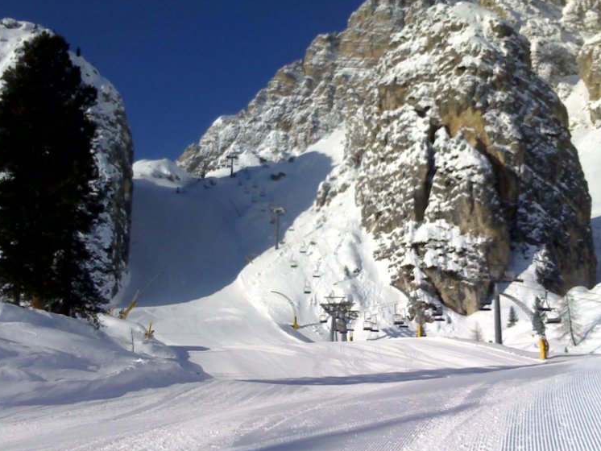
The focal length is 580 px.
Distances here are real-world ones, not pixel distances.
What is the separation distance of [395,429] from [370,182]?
50935 millimetres

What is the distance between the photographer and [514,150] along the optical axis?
48.7 meters

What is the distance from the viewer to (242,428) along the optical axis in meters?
4.43

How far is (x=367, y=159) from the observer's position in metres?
56.6

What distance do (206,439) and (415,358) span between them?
9.59 m

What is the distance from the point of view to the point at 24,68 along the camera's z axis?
1552 cm

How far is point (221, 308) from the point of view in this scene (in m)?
45.6

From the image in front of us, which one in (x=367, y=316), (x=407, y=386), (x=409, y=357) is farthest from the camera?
(x=367, y=316)

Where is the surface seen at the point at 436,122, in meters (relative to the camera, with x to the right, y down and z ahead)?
(11.87, -9.08, 51.59)

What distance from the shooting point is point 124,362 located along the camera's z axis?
8284 millimetres

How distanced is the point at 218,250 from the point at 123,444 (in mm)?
58934

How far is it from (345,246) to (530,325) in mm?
21201

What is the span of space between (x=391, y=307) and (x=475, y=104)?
18823 mm

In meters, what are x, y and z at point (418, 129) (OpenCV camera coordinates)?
(10.31, -8.44, 51.53)

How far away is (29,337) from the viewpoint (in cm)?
831

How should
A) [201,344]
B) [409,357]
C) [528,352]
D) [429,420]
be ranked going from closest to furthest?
1. [429,420]
2. [409,357]
3. [528,352]
4. [201,344]

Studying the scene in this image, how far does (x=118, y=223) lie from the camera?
55973mm

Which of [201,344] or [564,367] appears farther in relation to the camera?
[201,344]

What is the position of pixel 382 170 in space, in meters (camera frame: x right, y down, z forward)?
(7.38, -5.00, 53.14)

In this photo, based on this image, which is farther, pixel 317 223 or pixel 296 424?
pixel 317 223

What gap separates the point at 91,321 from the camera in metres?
15.8

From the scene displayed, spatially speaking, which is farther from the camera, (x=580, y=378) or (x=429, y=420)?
(x=580, y=378)

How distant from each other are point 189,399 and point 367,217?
4762cm
